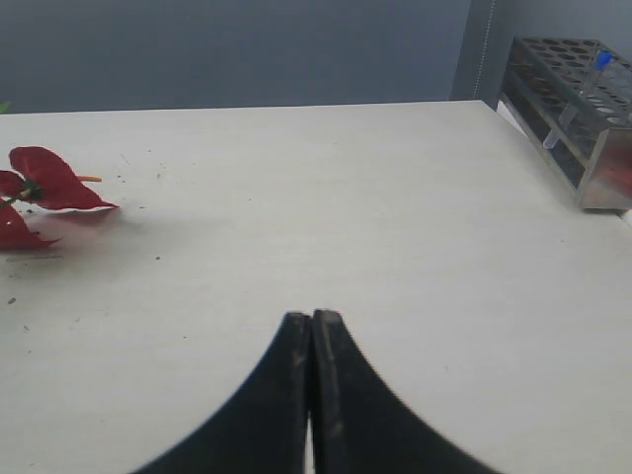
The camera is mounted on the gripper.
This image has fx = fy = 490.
Q1. Give the lateral move that would center the gripper on the red petals seen at (44,183). Use a full sentence.
A1. Measured sideways from the fingers, the position of the red petals seen at (44,183) is 22 centimeters left.

Q2. What distance along the pointing axis separates the jaws from the red petals seen at (44,183)? Use a full sentence.
A2. Along where the gripper points, the separation between its tips and the red petals seen at (44,183) is 29 centimeters.

